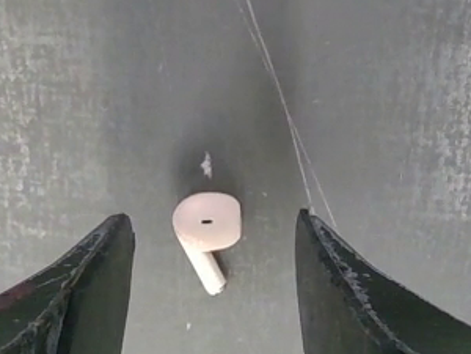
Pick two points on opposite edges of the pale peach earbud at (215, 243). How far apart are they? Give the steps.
Real span ~ 1.4 cm
Opposite edges: (181, 243), (234, 243)
Span in pixels = 234 - 181 = 53 px
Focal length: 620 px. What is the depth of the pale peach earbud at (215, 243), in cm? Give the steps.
Depth = focal length * real span / span in pixels = 620 * 1.4 / 53 = 16.4 cm
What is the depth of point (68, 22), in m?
0.154
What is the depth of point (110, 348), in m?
0.117
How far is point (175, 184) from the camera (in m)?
0.167
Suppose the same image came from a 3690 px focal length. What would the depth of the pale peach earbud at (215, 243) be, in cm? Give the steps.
Depth = focal length * real span / span in pixels = 3690 * 1.4 / 53 = 97.5 cm
